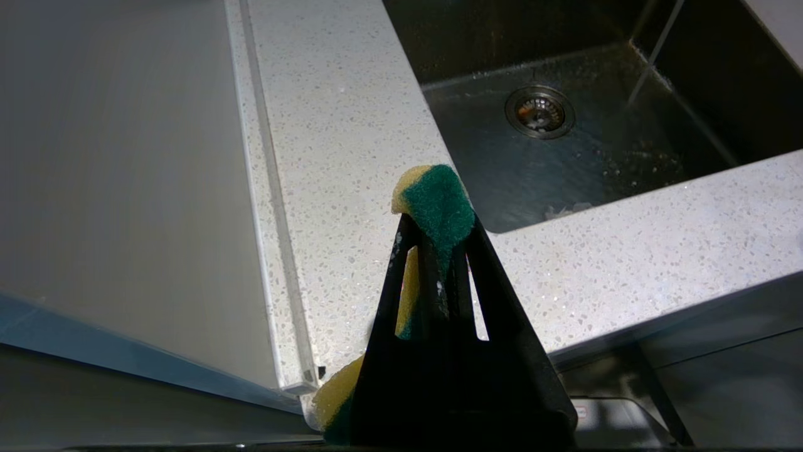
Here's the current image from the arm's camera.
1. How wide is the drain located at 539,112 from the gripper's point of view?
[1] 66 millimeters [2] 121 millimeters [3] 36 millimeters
2
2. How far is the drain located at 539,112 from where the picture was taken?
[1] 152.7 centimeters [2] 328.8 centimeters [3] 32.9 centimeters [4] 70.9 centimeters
4
